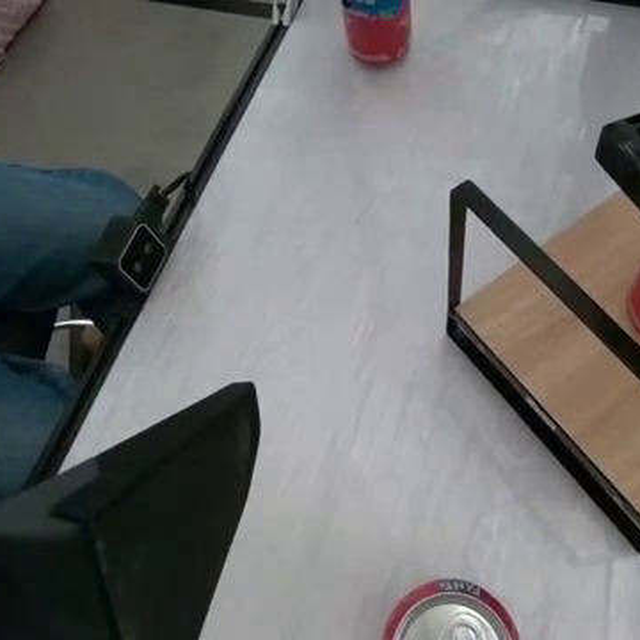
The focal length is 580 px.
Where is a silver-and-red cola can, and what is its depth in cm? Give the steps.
Location: (447, 612)
Endpoints: (395, 609), (504, 609)
Apparent span = 504 - 395 = 109 px
Real span ~ 5.0 cm
Distance = focal length * real span / apparent span = 580 * 5.0 / 109 = 26.6 cm
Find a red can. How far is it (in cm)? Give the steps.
Location: (372, 32)
Endpoints: (347, 32), (409, 32)
Apparent span = 409 - 347 = 62 px
Real span ~ 5.9 cm
Distance = focal length * real span / apparent span = 580 * 5.9 / 62 = 55.2 cm
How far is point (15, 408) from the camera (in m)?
0.527
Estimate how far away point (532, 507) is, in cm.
39.0
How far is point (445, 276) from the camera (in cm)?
47.1
